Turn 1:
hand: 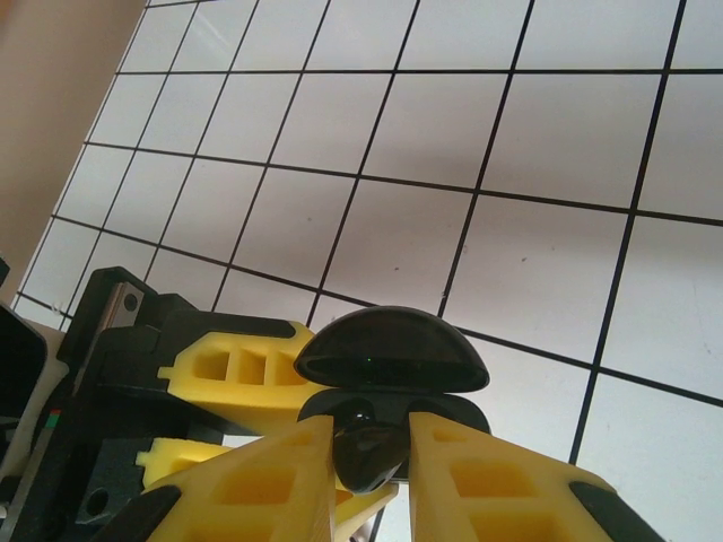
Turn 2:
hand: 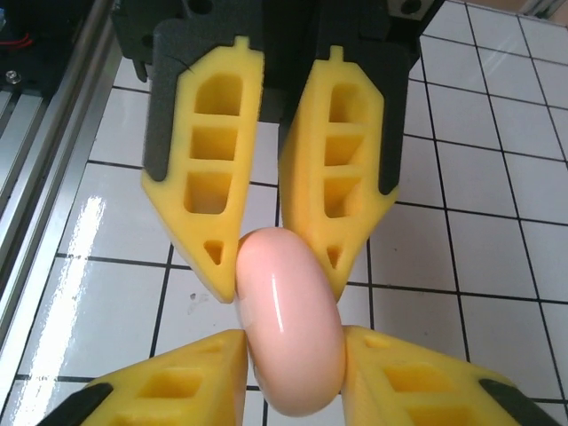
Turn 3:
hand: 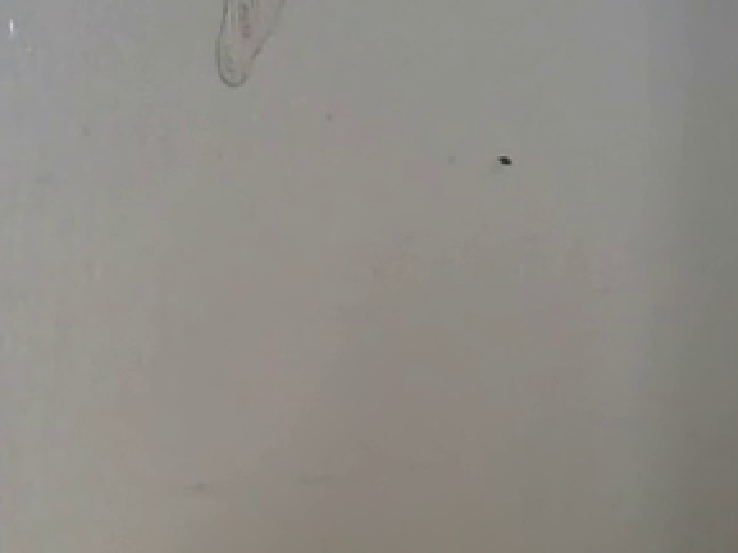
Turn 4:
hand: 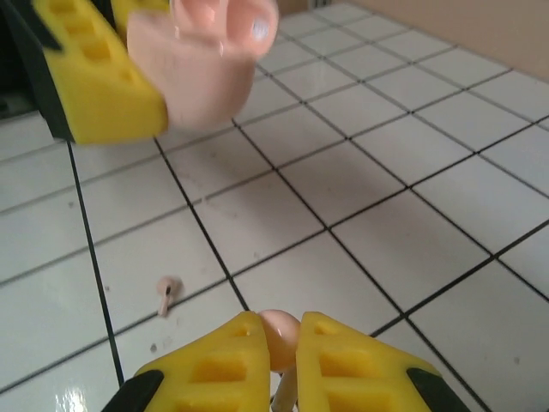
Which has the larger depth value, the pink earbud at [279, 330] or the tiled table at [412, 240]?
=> the tiled table
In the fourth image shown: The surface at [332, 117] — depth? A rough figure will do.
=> 438 mm
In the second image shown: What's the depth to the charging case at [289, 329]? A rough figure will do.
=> 75 mm
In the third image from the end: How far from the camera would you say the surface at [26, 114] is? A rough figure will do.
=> 362 mm
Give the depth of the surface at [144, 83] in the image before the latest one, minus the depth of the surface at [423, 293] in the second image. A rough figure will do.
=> -275 mm
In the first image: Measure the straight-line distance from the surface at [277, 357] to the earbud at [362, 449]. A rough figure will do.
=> 52 mm
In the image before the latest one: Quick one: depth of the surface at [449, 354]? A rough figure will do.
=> 90 mm
